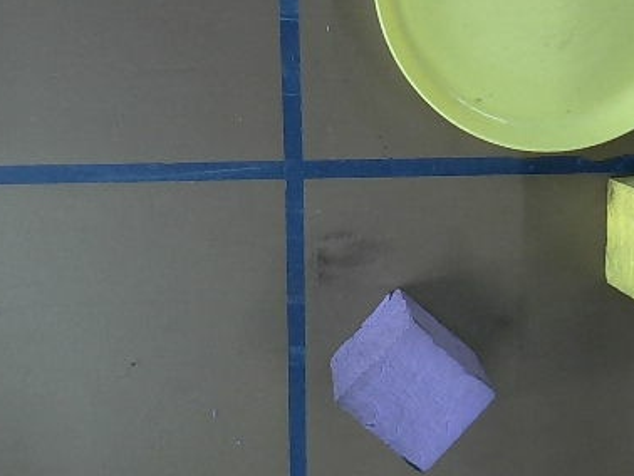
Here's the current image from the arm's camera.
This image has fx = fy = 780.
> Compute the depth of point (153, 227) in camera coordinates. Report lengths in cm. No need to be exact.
42
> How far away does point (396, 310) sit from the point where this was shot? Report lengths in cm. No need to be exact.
41
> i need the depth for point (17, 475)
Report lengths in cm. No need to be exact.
45
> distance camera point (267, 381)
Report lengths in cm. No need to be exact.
44
